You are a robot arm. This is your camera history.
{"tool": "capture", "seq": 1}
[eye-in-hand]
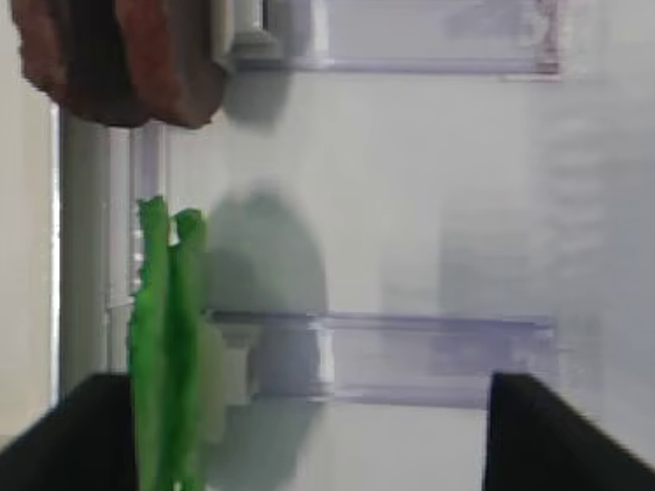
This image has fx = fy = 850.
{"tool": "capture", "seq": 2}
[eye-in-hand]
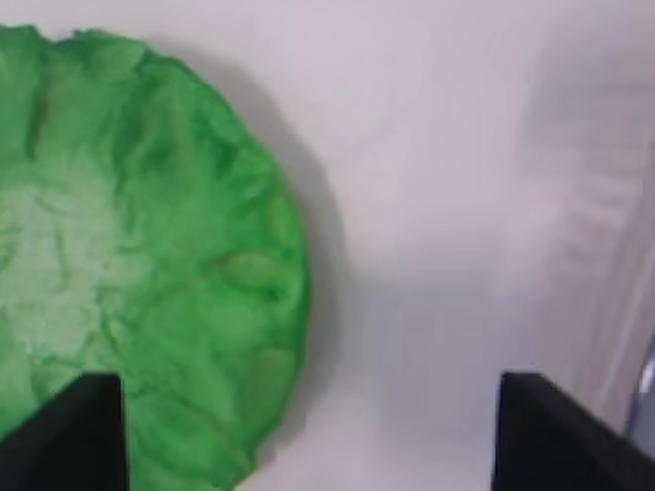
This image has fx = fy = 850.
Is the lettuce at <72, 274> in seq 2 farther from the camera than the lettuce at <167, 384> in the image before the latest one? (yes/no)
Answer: No.
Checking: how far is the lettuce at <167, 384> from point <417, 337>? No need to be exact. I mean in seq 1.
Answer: 0.12m.
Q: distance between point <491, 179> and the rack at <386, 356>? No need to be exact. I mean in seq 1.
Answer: 0.08m.
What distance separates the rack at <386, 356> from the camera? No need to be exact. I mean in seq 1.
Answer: 0.33m.
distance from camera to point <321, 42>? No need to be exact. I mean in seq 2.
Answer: 0.20m.
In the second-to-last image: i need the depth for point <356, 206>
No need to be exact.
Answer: 0.33m.
